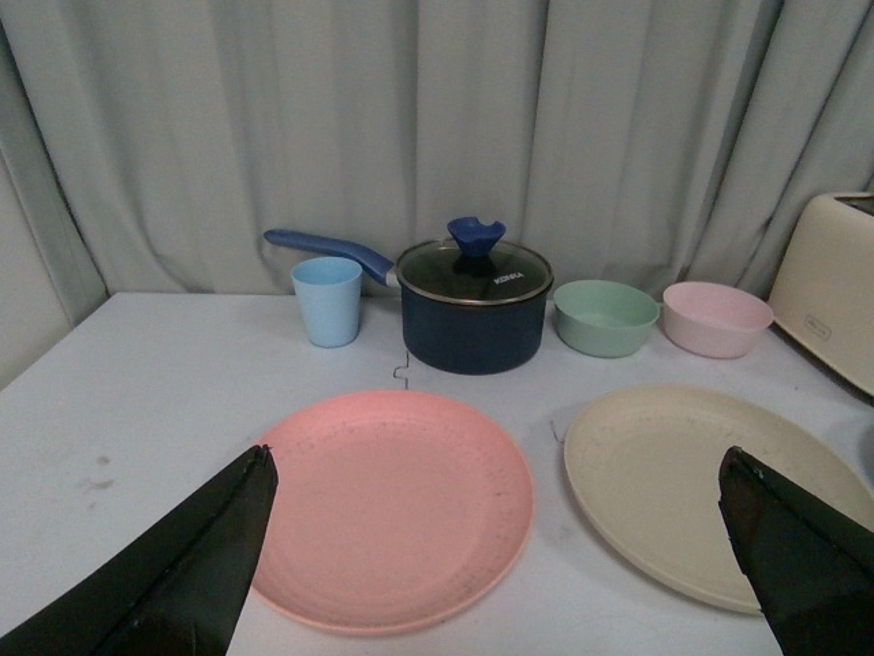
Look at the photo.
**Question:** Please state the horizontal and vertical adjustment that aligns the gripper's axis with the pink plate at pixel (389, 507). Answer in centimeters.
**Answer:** left 4.4 cm; down 25.4 cm

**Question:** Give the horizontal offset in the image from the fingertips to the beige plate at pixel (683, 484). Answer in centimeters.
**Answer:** right 19.2 cm

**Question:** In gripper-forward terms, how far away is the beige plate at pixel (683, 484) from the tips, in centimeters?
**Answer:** 24.4 cm

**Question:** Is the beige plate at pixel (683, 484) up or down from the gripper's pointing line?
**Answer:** down

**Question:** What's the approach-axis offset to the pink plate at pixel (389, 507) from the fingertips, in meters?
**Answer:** 0.219 m

